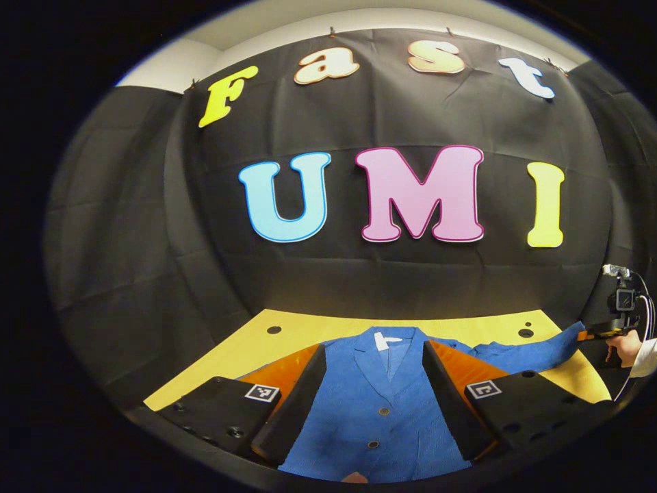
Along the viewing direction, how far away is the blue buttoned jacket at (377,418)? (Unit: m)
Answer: Somewhere near 0.307 m.
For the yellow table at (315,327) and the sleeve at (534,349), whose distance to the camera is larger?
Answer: The yellow table is the more distant one.
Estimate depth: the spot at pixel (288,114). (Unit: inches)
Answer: It's roughly 23.6 in from the lens.
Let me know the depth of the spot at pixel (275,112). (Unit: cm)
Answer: Approximately 60.9 cm.
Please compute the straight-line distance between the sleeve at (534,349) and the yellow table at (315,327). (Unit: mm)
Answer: The distance is about 747 mm.
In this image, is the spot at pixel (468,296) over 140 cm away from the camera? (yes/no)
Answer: no
